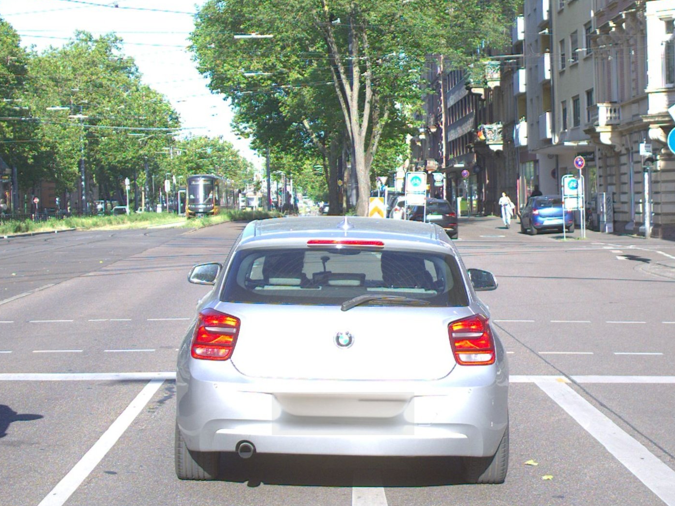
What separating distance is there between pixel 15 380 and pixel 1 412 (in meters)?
2.14

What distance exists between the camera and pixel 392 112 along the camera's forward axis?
72157 mm

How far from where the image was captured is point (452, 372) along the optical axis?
830 centimetres

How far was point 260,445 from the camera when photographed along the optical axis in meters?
8.23

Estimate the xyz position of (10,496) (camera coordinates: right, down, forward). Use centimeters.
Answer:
(-166, 123, 849)

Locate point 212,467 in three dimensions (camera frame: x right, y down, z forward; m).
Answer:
(-0.66, 1.12, 8.76)

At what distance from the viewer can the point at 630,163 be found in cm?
6274

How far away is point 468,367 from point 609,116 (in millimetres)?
54814

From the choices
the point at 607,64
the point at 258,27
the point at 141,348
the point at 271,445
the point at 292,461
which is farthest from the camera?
the point at 258,27

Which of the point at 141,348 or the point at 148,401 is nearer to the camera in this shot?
the point at 148,401

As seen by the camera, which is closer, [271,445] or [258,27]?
[271,445]

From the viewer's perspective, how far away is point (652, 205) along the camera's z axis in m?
57.6

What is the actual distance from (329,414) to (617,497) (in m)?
1.68

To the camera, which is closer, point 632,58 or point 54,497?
point 54,497

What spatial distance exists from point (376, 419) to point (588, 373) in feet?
21.9

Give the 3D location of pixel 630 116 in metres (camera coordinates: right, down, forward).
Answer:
(10.77, -4.99, 60.97)

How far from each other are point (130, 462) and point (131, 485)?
836mm

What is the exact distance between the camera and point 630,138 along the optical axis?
6093 centimetres

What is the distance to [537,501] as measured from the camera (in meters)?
8.66

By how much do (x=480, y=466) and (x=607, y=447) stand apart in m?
1.78

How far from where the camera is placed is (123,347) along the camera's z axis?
16.5m

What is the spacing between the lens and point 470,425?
27.0 ft

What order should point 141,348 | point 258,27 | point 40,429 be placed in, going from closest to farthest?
point 40,429 < point 141,348 < point 258,27
